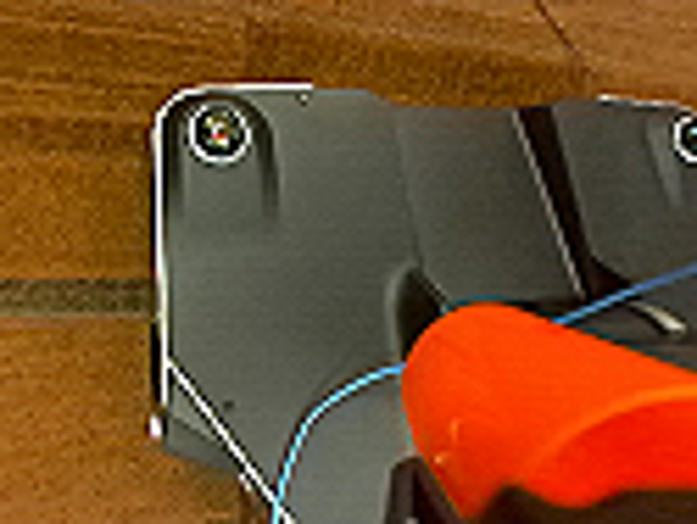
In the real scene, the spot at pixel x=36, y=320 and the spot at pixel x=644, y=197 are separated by 751 mm, point to point.
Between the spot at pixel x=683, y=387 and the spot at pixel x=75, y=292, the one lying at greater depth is the spot at pixel x=75, y=292.
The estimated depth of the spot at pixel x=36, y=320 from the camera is 645 mm.
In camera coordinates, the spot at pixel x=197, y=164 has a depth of 446 mm.
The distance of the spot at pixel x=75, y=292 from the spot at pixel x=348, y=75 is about 516 mm.
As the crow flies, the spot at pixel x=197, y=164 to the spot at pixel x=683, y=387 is 411 mm.
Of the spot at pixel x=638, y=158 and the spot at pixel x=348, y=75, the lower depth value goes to the spot at pixel x=638, y=158.
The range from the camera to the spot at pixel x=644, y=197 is 570 mm.
